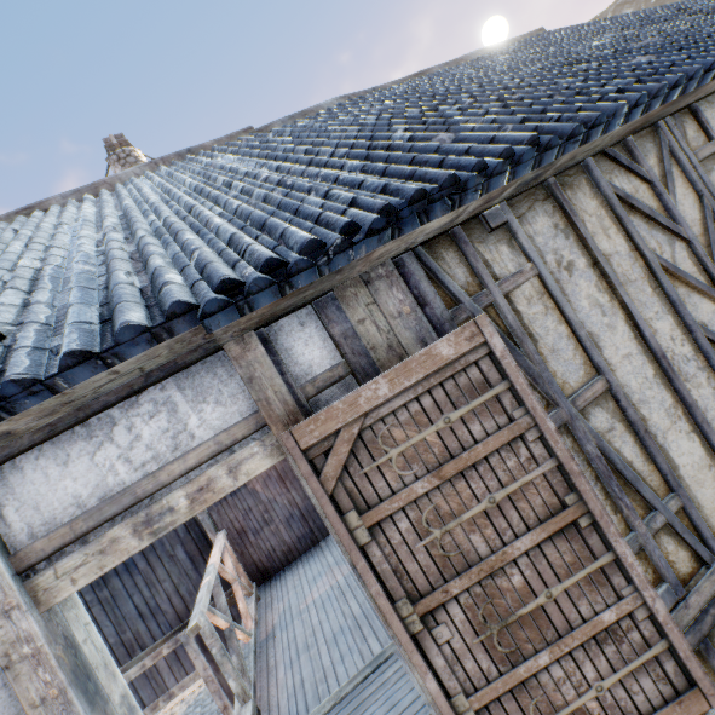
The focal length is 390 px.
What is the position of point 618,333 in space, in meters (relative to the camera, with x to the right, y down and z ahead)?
(1.81, -0.17, 2.70)

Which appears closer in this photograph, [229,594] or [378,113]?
[378,113]

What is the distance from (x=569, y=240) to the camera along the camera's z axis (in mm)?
2726

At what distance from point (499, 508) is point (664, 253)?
2.44 metres

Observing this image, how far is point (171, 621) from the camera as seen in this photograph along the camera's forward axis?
663cm

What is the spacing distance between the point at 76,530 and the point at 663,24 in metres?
6.75

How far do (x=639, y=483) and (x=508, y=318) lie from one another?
1341 millimetres

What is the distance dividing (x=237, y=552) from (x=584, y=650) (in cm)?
601

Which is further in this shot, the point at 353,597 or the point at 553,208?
the point at 353,597

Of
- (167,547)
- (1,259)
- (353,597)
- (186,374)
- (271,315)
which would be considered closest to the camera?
(271,315)

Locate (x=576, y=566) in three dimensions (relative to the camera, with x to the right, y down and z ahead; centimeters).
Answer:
(107, 102, 194)

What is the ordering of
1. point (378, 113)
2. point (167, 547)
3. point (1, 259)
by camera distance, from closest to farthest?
1. point (1, 259)
2. point (378, 113)
3. point (167, 547)

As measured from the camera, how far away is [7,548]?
1691mm

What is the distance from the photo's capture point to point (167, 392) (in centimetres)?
195

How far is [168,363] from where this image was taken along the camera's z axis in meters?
1.93

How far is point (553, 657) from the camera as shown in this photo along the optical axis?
75.8 inches

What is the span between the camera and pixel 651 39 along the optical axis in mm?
3560

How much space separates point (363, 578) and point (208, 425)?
42.4 inches

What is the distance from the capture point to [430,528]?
6.32 feet

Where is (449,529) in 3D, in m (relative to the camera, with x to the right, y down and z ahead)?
(0.45, 0.84, 1.93)

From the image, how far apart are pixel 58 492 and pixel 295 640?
3.96 meters

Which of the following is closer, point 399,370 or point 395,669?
point 399,370

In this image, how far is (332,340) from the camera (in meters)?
2.19
